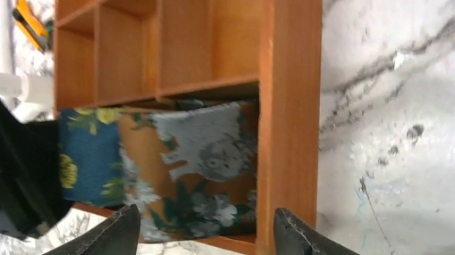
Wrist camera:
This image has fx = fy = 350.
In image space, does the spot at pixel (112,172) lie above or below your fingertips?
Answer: above
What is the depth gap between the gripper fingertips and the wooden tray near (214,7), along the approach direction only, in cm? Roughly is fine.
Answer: 17
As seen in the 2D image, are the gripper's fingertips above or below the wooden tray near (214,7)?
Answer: below
